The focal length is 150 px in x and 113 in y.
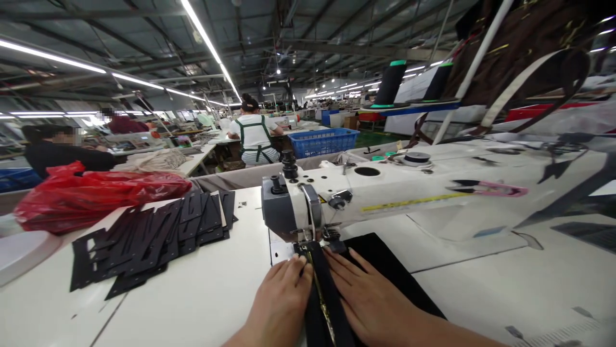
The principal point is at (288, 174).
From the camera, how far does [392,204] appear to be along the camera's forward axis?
0.186m

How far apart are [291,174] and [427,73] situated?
74.1 cm

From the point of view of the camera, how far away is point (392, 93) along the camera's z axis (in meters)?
0.407

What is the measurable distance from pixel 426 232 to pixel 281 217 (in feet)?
1.139

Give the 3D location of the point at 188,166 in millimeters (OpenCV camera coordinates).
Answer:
(-729, -73, 1094)

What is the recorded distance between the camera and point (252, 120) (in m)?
1.410

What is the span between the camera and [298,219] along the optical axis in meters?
0.179

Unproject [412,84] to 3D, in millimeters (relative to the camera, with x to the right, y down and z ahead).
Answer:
(440, -421, 532)

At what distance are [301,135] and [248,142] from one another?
65.1 centimetres

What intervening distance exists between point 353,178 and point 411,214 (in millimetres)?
302

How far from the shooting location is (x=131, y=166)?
0.822 metres

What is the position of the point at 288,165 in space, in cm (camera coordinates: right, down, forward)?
(0.0, -1.3, 18.7)

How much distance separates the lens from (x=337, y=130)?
1.850 m

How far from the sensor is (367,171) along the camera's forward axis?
195 mm

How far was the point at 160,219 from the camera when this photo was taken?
1.393ft

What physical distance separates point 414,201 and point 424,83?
652 mm

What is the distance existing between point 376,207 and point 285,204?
0.372 ft

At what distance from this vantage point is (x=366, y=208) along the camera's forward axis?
184 mm
